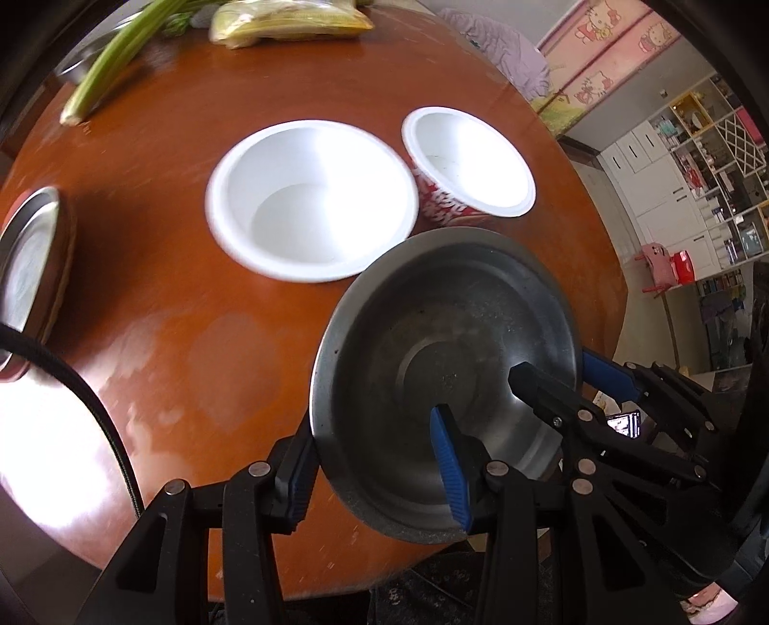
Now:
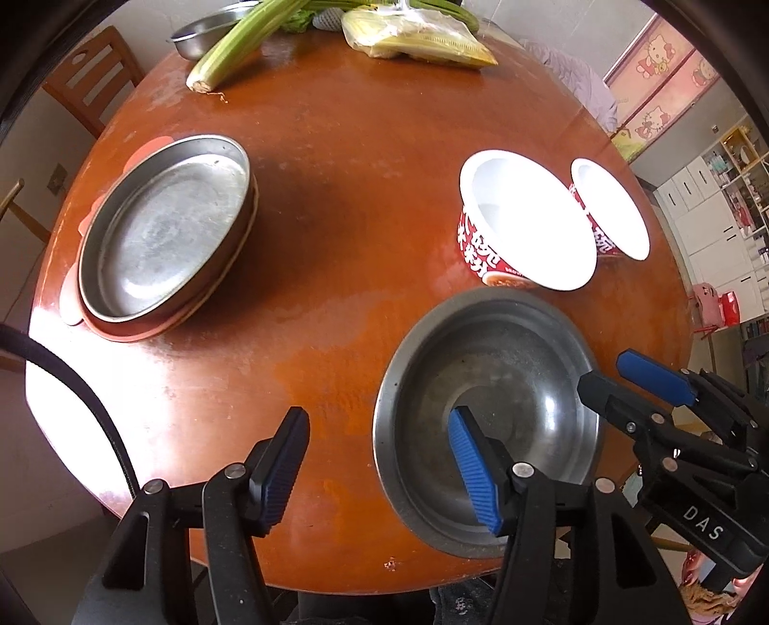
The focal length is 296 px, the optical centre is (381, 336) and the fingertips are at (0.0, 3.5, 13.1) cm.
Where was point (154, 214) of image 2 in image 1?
[19, 269]
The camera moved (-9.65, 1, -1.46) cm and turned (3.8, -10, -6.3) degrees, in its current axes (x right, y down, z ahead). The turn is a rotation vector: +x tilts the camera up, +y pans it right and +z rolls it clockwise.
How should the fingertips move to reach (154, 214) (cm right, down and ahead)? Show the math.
Same point in image 1: (19, 269)
Lens distortion: too large to triangulate
Estimated depth ≈ 14.6 cm
Right of the camera ≈ -15.7 cm
Down from the camera ≈ -8.4 cm
From the fingertips = (right, down, depth) - fingertips = (-15.7, -8.4, 14.6) - (0.0, 3.5, 13.1) = (-15.7, -11.9, 1.5) cm
Between the fingers? no
